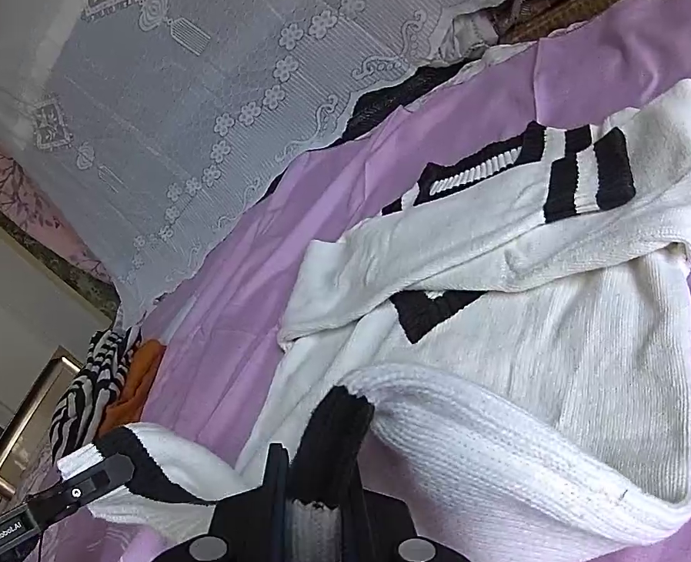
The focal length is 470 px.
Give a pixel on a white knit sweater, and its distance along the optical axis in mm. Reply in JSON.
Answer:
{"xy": [578, 307], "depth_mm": 221}

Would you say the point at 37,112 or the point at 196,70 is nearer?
the point at 196,70

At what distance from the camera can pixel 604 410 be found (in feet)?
0.57

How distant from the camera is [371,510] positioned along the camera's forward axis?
93mm

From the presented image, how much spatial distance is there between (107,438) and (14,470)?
167.8 cm

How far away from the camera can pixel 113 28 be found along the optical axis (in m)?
0.76

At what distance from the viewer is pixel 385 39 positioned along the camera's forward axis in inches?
26.20

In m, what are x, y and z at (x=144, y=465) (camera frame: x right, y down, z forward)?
(-0.121, 0.109, 0.251)

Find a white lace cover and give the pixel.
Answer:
(272,7)

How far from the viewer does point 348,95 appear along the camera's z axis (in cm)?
75.7

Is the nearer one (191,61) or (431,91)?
(431,91)

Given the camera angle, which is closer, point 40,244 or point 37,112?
point 37,112

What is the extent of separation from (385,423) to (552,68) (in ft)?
1.36

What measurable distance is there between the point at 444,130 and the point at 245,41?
1.411ft

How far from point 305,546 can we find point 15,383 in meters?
1.97

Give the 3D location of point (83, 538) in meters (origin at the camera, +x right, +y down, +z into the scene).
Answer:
(-0.333, 0.321, 0.471)

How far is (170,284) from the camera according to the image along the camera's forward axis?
3.627 feet

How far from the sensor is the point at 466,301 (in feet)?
0.96

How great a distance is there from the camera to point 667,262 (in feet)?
0.62
